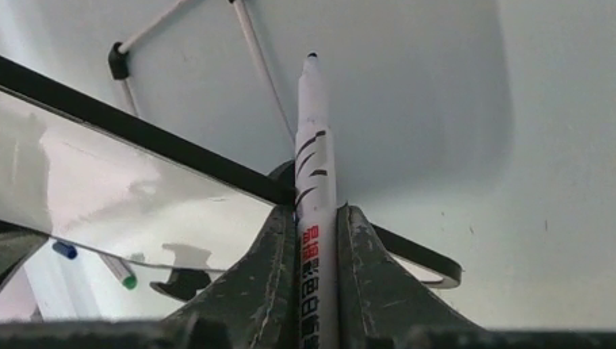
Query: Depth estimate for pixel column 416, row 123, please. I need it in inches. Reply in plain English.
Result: Pixel column 416, row 123 has a depth from the camera of 8.6 in.
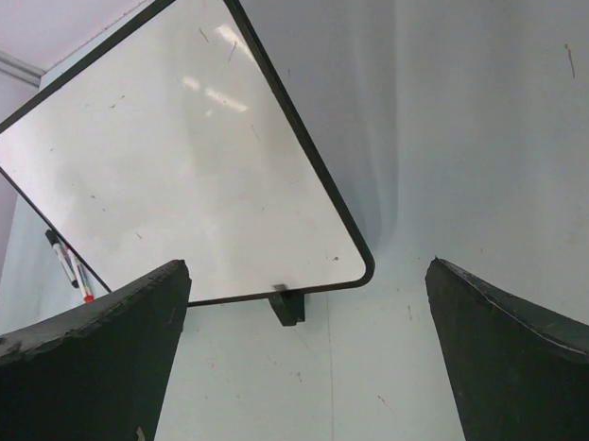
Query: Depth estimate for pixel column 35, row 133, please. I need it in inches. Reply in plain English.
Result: Pixel column 35, row 133 has a depth from the camera of 12.1 in.
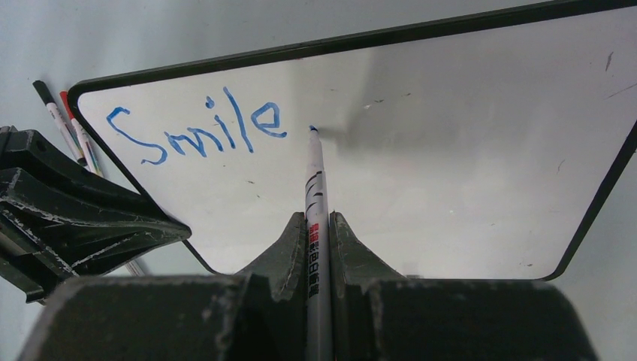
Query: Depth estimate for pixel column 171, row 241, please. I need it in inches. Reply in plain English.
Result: Pixel column 171, row 241 has a depth from the camera of 10.6 in.
